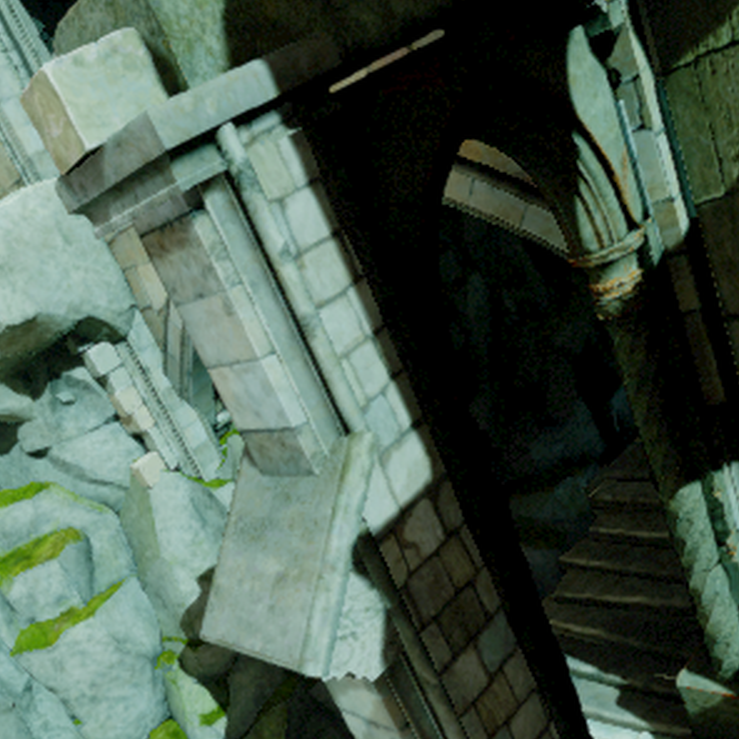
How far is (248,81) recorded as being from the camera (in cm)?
350

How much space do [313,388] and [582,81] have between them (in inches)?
132

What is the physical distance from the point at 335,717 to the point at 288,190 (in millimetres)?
13062

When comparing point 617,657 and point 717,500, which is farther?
point 617,657

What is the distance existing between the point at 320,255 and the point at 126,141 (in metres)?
0.98

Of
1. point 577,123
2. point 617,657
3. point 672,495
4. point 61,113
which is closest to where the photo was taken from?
point 61,113

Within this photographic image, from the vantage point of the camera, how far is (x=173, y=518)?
13.9 metres

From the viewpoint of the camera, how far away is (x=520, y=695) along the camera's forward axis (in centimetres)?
456

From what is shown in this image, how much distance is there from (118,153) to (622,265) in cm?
413

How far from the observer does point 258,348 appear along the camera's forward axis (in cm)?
367

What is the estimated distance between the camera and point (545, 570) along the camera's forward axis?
58.4ft

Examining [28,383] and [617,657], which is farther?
[28,383]

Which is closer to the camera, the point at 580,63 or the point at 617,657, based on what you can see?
the point at 580,63

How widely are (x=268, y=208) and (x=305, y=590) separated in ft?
5.58

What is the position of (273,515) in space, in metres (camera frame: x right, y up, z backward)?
(-0.50, -0.76, -3.98)

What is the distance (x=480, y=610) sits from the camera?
4.36 metres

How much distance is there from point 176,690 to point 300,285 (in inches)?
488

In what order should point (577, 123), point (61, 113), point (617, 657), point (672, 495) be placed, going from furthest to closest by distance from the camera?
1. point (617, 657)
2. point (672, 495)
3. point (577, 123)
4. point (61, 113)

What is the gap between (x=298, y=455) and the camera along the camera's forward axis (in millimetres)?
3864

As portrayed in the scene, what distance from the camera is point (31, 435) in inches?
548

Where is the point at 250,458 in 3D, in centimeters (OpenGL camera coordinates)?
(-66, -50, -430)

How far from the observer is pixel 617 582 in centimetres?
1006

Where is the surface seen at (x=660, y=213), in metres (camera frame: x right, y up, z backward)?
(1.99, 1.03, -6.41)
